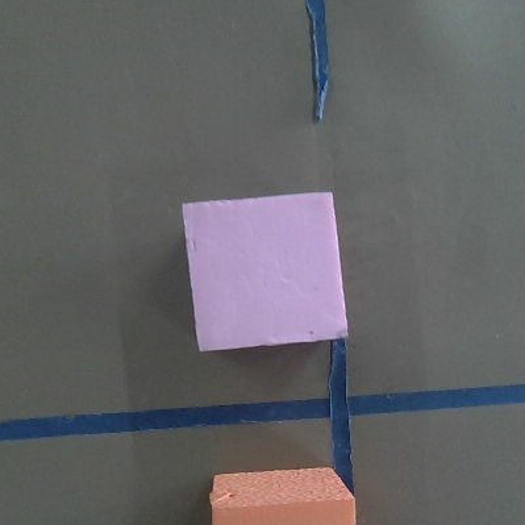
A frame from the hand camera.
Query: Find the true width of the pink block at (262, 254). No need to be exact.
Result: About 61 millimeters.
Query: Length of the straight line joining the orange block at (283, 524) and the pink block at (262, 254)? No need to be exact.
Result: About 109 millimeters.
